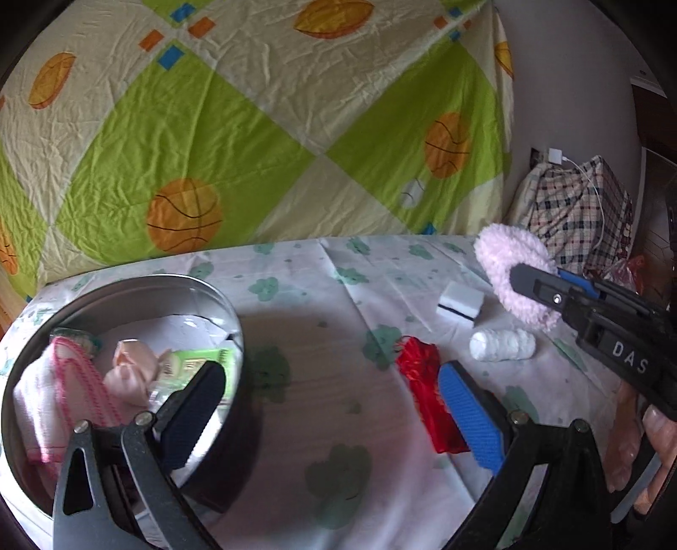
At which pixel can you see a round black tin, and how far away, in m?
(126,287), 0.234 m

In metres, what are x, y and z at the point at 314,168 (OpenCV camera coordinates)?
(-0.030, -0.215, 0.426)

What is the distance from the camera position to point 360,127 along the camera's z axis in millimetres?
400

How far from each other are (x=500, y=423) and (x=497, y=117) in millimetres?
676

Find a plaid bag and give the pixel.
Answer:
(579, 212)

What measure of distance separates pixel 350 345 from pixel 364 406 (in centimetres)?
7.5

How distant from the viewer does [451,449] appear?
0.481 feet

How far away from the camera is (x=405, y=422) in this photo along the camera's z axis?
0.595ft

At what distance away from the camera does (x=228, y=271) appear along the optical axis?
1.290 feet

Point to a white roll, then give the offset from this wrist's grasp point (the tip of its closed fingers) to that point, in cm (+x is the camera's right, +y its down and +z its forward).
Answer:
(502, 345), offset (17.7, 2.3, 9.0)

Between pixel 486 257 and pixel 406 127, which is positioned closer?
pixel 486 257

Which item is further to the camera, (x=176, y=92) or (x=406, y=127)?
(x=406, y=127)

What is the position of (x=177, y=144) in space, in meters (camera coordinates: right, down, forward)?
(-0.246, -0.232, 0.313)

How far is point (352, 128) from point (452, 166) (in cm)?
26.1

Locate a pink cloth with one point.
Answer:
(54, 381)

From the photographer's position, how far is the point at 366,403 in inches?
7.81

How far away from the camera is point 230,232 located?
1.470 ft

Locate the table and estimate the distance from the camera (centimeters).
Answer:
(321,423), 18.2 centimeters

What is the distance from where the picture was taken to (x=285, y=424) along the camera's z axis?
18.0 cm

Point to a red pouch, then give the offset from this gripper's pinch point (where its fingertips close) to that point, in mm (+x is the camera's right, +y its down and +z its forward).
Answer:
(423, 376), offset (72, 33, 53)

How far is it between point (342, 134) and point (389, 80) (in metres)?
0.151

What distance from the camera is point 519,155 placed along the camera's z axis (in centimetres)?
53.5

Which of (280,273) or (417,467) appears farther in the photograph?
(280,273)
